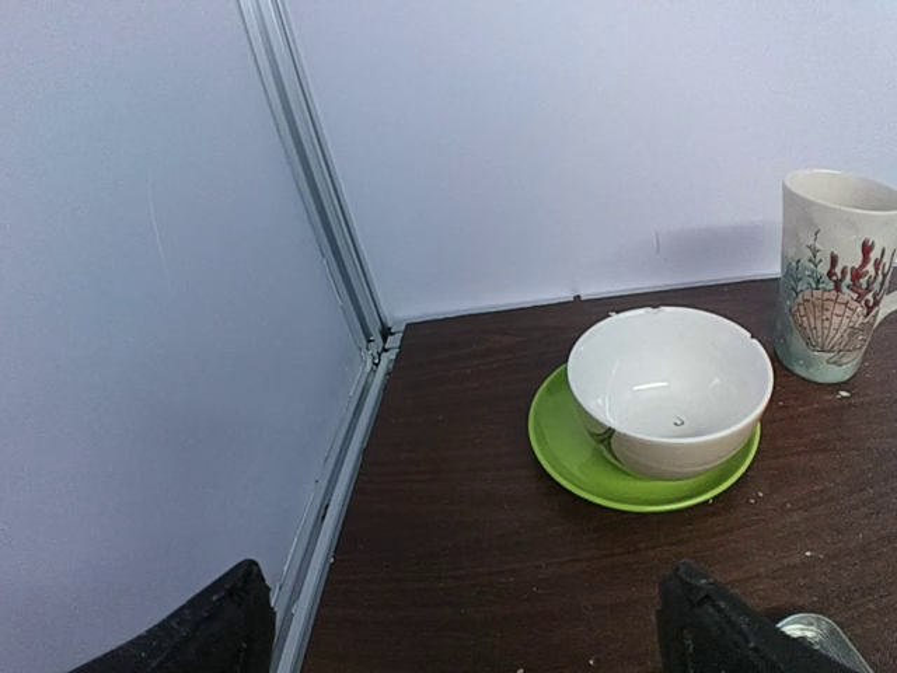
The green saucer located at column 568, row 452: how far in front of the fingers, along the direction the hand points? No need to be exact.
0.17 m

How far in front of the end effector tip, along its axis, is the white bowl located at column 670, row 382? No need to be exact.
0.19 m

The gripper needs to line up with the white bowl; what side-to-side move does that take? No need to be exact.
0.13 m right

